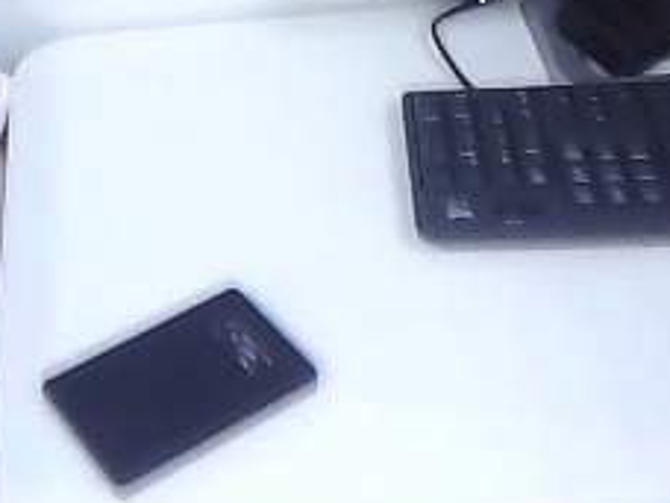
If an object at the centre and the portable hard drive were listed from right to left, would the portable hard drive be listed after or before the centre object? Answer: after
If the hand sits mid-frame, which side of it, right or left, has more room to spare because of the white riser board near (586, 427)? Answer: left
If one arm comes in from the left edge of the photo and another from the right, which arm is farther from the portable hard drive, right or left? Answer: right
